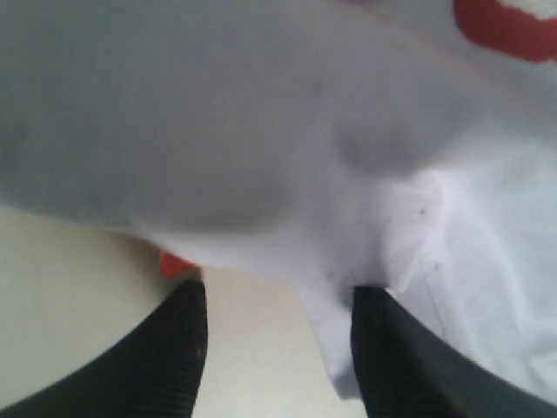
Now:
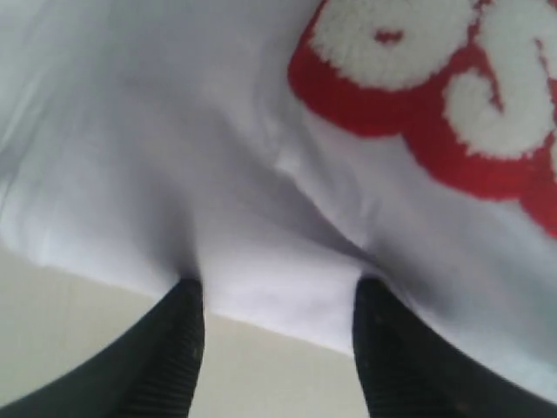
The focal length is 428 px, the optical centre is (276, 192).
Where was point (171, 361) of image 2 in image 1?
on the gripper
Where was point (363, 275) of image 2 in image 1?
moved
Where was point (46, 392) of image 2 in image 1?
on the gripper
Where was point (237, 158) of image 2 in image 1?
out of view
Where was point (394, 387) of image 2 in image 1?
on the gripper
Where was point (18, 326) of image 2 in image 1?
out of view
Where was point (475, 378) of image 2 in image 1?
on the gripper
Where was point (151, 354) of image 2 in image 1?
on the gripper
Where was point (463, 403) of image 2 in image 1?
on the gripper
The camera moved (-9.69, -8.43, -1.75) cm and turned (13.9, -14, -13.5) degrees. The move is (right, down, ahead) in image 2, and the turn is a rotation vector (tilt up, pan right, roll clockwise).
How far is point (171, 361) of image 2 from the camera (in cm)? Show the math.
Same point in image 1: it moves with the camera, so can't triangulate
Depth ≈ 8.7 cm
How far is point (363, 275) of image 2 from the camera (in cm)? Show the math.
Same point in image 1: it moved, so can't triangulate
Depth ≈ 12.0 cm
